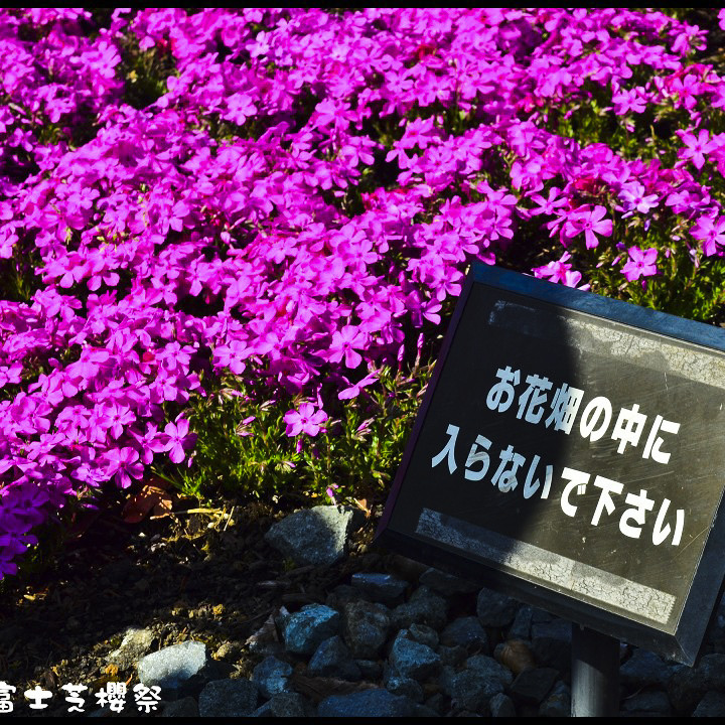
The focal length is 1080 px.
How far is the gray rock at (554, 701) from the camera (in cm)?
288.5
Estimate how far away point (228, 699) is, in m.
2.932
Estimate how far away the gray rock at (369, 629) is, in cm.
312.9
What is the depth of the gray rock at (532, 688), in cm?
294.7
